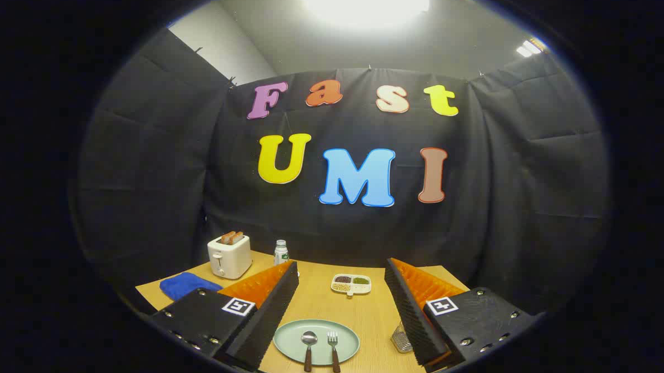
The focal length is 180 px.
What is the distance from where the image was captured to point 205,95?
3.463 ft

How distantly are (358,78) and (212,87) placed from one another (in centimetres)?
123.6

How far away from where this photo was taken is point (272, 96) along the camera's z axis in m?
1.098

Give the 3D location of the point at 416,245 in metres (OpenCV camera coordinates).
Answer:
(0.425, 0.339, 0.807)

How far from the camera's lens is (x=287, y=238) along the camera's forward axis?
94.8 cm

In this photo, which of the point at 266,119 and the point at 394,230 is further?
the point at 266,119

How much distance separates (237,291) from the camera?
0.270ft

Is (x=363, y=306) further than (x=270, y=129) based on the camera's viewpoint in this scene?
No

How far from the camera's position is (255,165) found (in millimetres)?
1048

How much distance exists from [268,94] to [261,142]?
46.0cm

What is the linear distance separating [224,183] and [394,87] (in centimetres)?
130.9

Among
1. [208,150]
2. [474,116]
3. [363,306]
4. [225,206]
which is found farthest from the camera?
[208,150]

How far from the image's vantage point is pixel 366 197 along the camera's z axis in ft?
2.882

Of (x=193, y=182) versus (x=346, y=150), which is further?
(x=193, y=182)

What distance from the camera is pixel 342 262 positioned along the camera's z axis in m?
0.872

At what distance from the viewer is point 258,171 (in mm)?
1038

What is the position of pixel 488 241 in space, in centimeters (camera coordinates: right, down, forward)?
(85.4, 34.0, 67.4)

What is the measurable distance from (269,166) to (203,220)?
822 millimetres

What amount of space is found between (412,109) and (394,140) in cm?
26.4

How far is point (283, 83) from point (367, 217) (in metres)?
1.190

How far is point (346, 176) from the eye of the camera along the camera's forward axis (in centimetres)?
91.2

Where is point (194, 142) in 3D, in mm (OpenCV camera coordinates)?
(-1068, -396, 1070)

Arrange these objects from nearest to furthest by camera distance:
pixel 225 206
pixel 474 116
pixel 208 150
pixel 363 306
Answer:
pixel 363 306, pixel 474 116, pixel 225 206, pixel 208 150
